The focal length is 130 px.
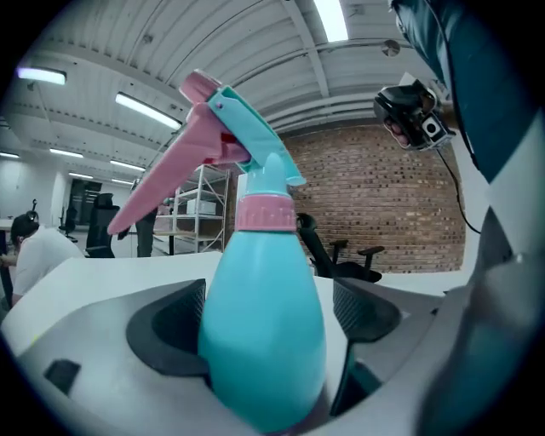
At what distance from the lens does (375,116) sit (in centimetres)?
125.6

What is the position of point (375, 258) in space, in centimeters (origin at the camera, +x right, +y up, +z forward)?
(125.1, -48.1, 126.2)

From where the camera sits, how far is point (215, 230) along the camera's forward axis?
8.339 feet

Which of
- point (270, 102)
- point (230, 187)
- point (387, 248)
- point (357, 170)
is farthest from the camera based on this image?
point (230, 187)

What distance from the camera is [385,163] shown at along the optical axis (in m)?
1.240

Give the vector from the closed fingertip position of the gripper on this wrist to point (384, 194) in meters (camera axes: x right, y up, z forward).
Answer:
(1.353, 0.341, 1.141)

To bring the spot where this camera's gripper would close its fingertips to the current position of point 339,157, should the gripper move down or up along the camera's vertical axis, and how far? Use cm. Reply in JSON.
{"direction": "up", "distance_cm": 86.8}

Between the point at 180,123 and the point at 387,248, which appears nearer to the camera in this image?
the point at 387,248

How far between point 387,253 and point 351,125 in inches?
70.20

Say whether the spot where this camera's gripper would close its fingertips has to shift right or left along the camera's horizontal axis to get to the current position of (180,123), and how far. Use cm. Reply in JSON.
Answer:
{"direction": "left", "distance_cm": 148.0}

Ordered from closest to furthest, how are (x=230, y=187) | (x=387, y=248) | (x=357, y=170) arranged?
1. (x=387, y=248)
2. (x=357, y=170)
3. (x=230, y=187)

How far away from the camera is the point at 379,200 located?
1280 millimetres

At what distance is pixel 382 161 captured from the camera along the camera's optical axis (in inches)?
49.42

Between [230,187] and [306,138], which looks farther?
[230,187]

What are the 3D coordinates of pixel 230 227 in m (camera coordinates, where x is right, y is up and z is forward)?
(-0.770, -0.177, 2.344)

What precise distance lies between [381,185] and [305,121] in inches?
53.66

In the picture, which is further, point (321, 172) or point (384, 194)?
point (321, 172)

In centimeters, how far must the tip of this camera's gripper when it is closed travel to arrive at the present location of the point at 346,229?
162.9

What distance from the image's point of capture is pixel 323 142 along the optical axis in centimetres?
163.4

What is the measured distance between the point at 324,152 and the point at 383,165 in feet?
2.618

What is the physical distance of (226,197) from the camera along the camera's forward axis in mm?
2399

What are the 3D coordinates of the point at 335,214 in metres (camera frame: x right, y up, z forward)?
(0.813, 0.053, 1.527)

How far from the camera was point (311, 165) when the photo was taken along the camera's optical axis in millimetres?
1708

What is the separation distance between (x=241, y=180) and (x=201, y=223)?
1.921 metres

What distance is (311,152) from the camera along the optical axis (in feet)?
5.624

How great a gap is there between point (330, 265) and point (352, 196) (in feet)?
3.188

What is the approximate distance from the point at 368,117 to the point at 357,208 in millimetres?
1385
